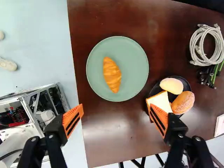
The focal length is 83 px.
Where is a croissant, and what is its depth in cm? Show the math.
Location: (112, 75)
Edges: (112, 60), (112, 91)
Size in the image = 91 − 60 = 31 px
Physical size ≈ 11.9 cm
Depth = focal length × physical size ÷ size in the image = 83 × 11.9 ÷ 31 = 31.9 cm
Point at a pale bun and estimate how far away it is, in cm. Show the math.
Location: (171, 85)
Edges: (161, 80), (183, 89)
Size in the image = √((183 − 161)² + (89 − 80)²) = 24 px
Physical size ≈ 10.2 cm
Depth = focal length × physical size ÷ size in the image = 83 × 10.2 ÷ 24 = 35.3 cm
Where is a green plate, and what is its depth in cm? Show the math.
Location: (134, 70)
Edges: (117, 36), (117, 101)
Size in the image = 101 − 36 = 65 px
Physical size ≈ 25.6 cm
Depth = focal length × physical size ÷ size in the image = 83 × 25.6 ÷ 65 = 32.7 cm
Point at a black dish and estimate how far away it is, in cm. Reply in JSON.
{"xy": [186, 85], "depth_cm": 41.8}
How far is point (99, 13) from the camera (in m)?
0.287
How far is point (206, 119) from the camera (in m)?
0.517
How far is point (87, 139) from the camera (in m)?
0.396
